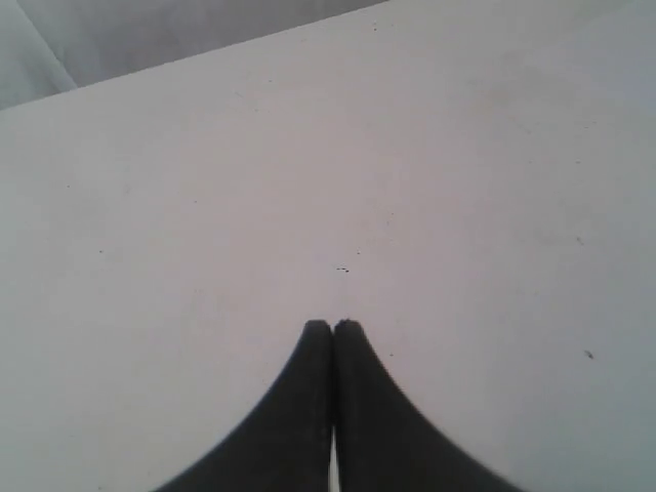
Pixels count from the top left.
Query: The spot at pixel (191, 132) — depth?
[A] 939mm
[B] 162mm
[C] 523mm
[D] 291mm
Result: C
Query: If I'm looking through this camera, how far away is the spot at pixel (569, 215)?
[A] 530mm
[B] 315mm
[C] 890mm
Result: B
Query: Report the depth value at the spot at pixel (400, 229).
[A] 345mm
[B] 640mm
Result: A
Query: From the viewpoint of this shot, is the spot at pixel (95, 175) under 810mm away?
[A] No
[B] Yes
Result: B
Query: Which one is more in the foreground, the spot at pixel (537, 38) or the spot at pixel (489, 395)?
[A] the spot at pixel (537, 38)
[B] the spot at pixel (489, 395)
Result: B
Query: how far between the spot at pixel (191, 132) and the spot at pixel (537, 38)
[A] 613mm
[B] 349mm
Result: B
